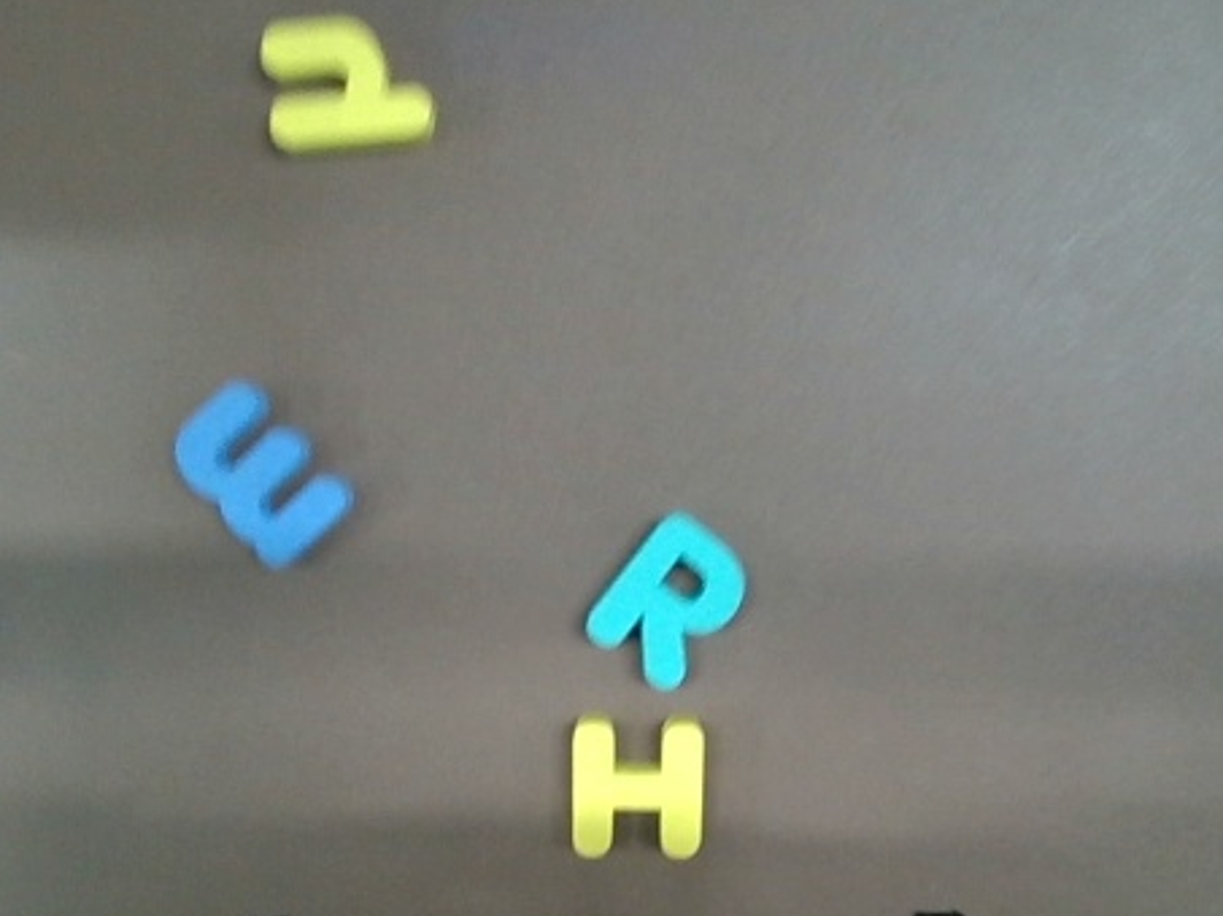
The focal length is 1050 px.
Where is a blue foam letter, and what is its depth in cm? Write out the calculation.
Position in the image: (643, 598)
Edges: (641, 639), (720, 540)
Apparent size = sqrt((720 - 641)**2 + (639 - 540)**2) = 127 px
True size ~ 2.9 cm
Depth = focal length * true size / apparent size = 1050 * 2.9 / 127 = 24.0 cm
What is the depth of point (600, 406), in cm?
23.6
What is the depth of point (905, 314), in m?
0.234
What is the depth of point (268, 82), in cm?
22.7
